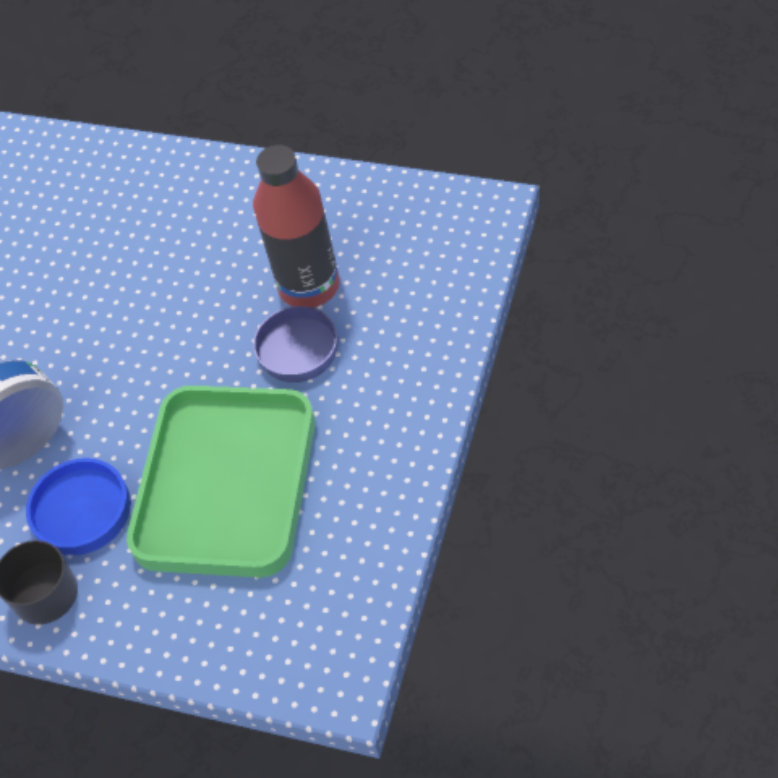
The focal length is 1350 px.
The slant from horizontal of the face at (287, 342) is 0 degrees.
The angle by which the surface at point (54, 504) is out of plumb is 90 degrees.
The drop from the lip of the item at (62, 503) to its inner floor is 1 cm.
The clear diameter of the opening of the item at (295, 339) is 7 cm.
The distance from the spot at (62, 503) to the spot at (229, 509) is 13 cm.
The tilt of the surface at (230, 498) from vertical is 90 degrees.
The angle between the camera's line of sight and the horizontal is 56 degrees.
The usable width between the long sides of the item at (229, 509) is 11 cm.
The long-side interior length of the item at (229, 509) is 15 cm.
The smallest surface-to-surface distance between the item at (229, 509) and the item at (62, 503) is 1 cm.
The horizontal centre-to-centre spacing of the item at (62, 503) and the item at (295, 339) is 21 cm.
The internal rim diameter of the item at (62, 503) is 7 cm.
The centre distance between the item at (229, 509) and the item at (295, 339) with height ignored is 13 cm.
